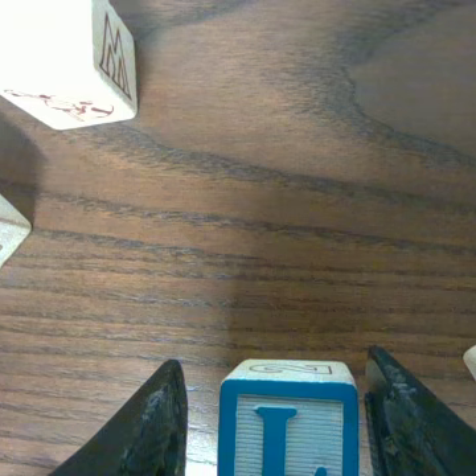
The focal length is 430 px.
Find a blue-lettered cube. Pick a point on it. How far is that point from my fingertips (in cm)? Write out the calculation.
Where the fingertips would meet: at (261, 393), depth: about 9.5 cm
Blue-lettered cube: at (288, 398), depth: about 8.2 cm
Forward = object depth - fingertip depth = 8.2 - 9.5 = -1.3 cm
Right of the fingertips: about 0.5 cm
Down from the fingertips: about -0.4 cm
Total distance = sqrt(forward^2 + right^2 + down^2) = sqrt((-1.3)^2 + 0.5^2 + (-0.4)^2) = 1.4 cm
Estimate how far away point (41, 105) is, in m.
0.124
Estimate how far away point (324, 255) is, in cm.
12.7
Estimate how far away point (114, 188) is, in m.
0.137
